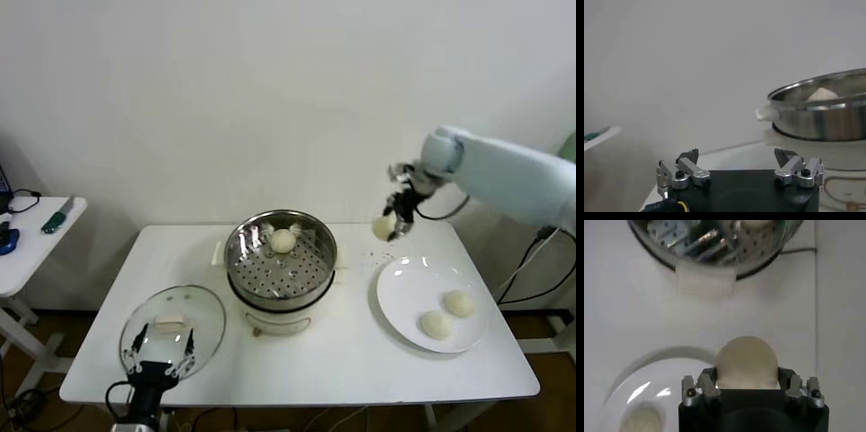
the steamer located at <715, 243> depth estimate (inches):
13.1
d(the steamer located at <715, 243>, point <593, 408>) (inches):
16.5
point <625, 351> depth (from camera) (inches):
17.0
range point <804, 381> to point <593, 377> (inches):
19.4
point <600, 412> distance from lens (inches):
16.4
